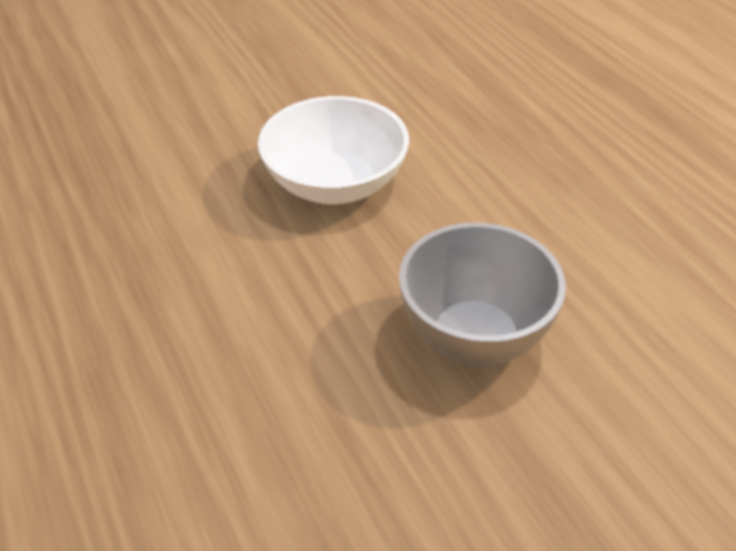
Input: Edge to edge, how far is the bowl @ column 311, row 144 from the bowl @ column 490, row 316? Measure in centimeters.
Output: 7.6
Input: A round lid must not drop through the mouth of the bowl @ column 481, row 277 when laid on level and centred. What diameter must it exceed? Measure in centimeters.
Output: 9.0
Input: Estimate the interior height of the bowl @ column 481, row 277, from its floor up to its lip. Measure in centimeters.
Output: 4.7
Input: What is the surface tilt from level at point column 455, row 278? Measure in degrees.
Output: 59
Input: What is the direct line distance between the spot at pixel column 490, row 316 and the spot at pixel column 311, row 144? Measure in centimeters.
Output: 21.1
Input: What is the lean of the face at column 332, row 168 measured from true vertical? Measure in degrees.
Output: 90
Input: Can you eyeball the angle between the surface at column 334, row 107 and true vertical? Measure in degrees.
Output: 18
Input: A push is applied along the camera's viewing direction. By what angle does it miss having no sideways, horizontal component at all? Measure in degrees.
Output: 45
